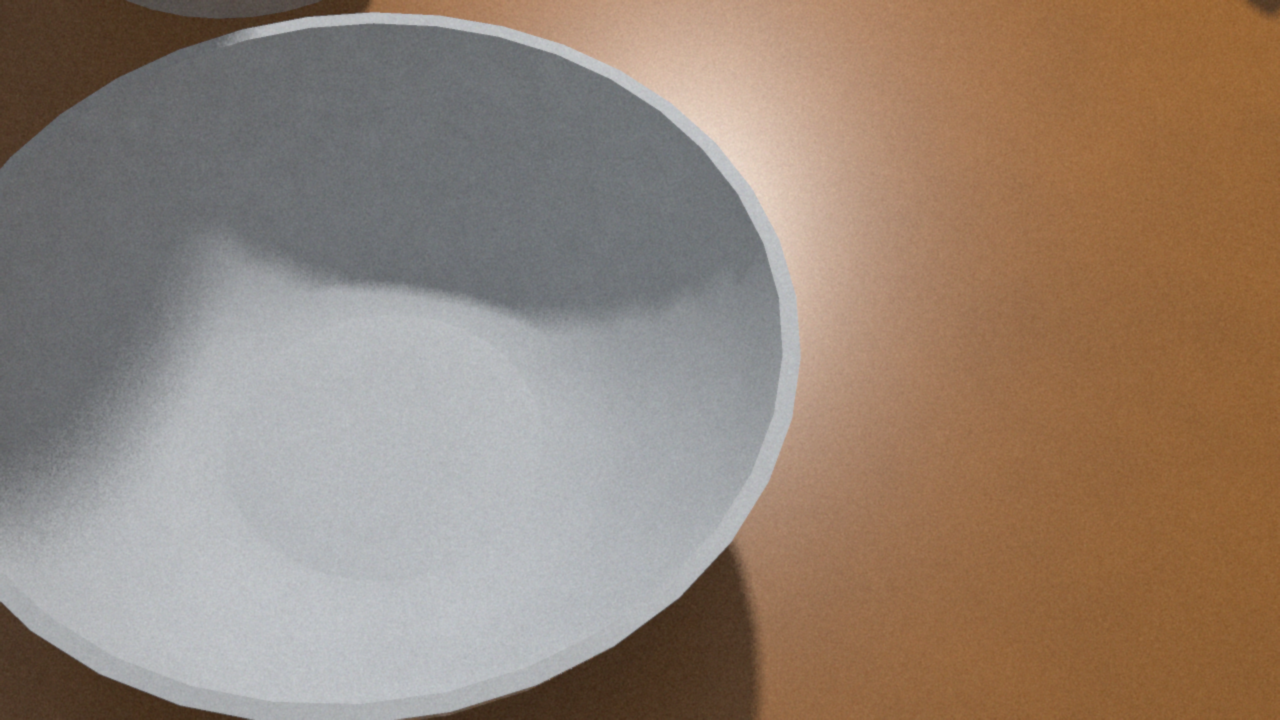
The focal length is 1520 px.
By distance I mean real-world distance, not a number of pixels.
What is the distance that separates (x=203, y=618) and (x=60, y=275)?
69mm

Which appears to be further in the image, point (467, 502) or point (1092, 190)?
point (1092, 190)

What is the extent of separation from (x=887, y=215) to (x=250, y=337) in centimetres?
13.6

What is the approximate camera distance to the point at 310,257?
0.302 m

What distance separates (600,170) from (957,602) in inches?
4.14

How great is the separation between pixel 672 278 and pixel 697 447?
37 mm

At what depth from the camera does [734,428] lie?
0.258m

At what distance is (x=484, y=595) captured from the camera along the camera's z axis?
26.6 centimetres

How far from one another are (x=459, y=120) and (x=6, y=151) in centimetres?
10.2

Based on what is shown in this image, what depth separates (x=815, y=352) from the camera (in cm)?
30.7

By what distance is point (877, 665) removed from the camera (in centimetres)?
26.8

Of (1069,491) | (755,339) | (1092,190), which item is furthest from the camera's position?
(1092,190)

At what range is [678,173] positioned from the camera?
0.283 metres

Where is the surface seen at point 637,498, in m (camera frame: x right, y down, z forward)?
(0.000, 0.024, 0.269)

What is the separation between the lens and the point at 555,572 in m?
0.265

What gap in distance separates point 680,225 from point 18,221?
11.7 cm

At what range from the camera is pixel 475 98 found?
0.978 ft

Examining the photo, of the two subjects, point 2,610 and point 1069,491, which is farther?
point 1069,491

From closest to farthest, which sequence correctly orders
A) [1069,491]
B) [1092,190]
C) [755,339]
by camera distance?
[755,339] < [1069,491] < [1092,190]

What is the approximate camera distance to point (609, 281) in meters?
0.295

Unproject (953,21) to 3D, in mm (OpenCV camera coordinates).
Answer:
(75, -81, 367)

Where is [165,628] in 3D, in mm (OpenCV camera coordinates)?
(-76, 43, 244)
